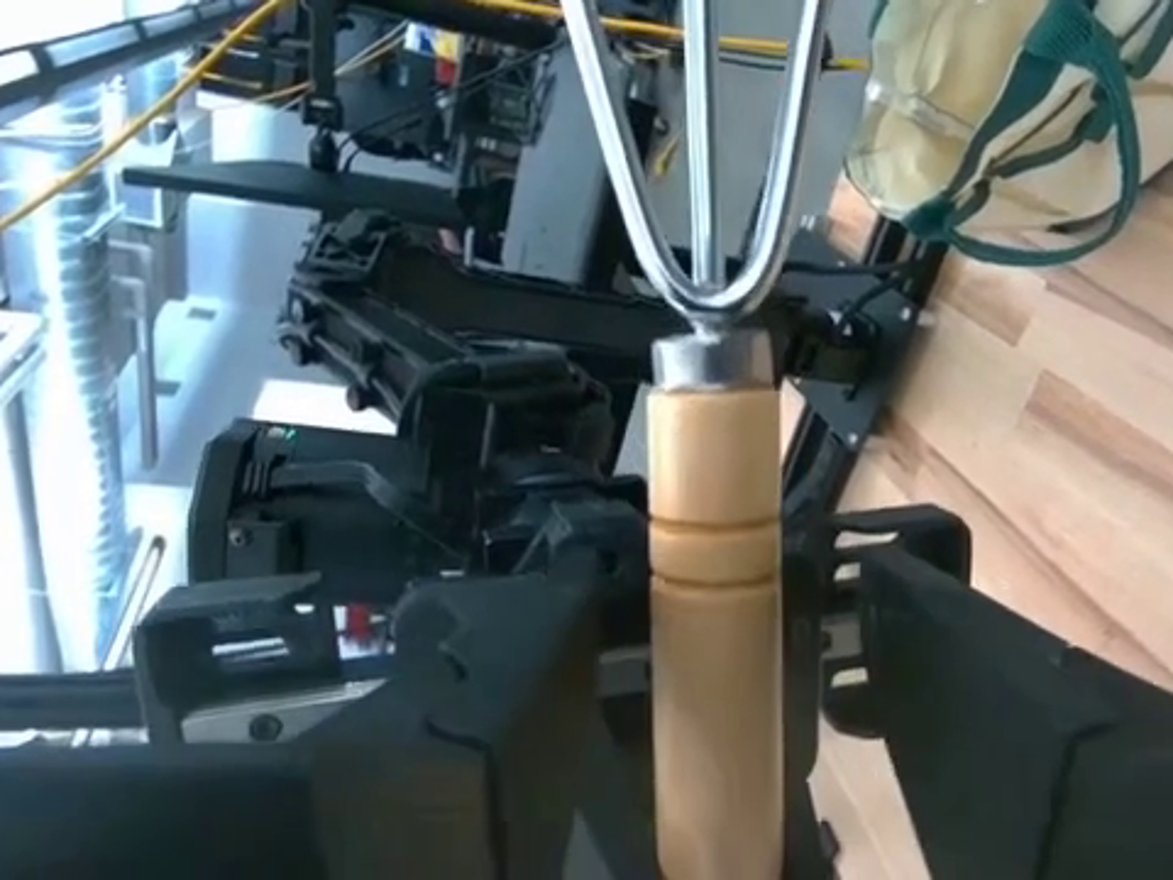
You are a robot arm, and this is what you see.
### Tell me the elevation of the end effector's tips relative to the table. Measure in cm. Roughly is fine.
35cm

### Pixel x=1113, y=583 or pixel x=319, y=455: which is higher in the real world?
pixel x=319, y=455

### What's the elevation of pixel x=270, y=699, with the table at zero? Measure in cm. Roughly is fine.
41cm

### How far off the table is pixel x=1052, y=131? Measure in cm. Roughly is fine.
10cm

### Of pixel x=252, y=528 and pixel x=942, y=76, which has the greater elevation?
pixel x=252, y=528

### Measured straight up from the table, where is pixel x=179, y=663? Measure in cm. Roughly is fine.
43cm

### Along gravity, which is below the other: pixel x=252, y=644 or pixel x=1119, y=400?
pixel x=1119, y=400

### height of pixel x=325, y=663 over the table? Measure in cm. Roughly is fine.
40cm

